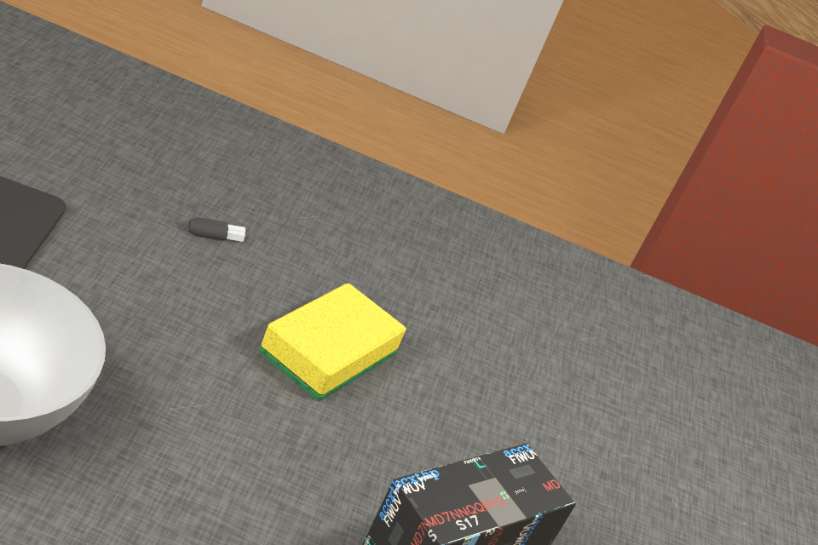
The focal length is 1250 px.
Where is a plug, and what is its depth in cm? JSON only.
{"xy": [216, 229], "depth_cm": 103.4}
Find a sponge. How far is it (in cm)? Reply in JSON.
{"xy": [331, 341], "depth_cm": 94.1}
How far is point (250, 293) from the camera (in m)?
1.00
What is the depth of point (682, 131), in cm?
352.8
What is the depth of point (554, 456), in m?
0.97
